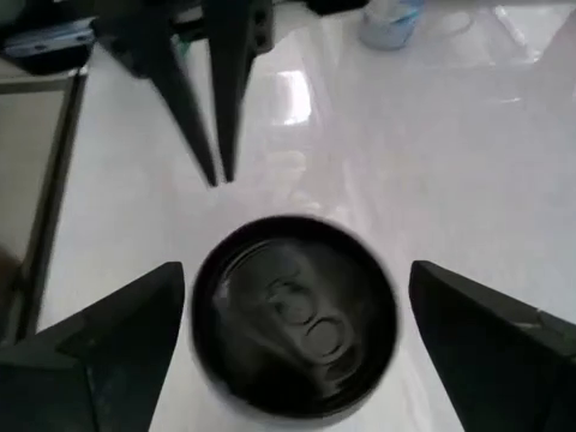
Operator: Need to know the nearer one: the spot at pixel x=227, y=111 or the spot at pixel x=551, y=136. Reply in plain English.
Robot: Should be the spot at pixel x=227, y=111.
Operator: Give the depth of the spot at pixel x=420, y=189 relative to the camera. Roughly is fine. Reply in plain English.
Robot: Maybe 31 cm.
Operator: depth of the spot at pixel x=174, y=385
Roughly is fine. Reply in plain English.
Robot: It's about 23 cm away.
Operator: Let me know how far beyond the spot at pixel x=136, y=271 the spot at pixel x=550, y=41 sits along the viewing direction. Roughly is fine. Reply in plain English.
Robot: The spot at pixel x=550, y=41 is 16 cm farther back.
Operator: Give me the range from the camera to the spot at pixel x=169, y=251. Roughly is fine. Reply in plain English.
Robot: About 27 cm from the camera.
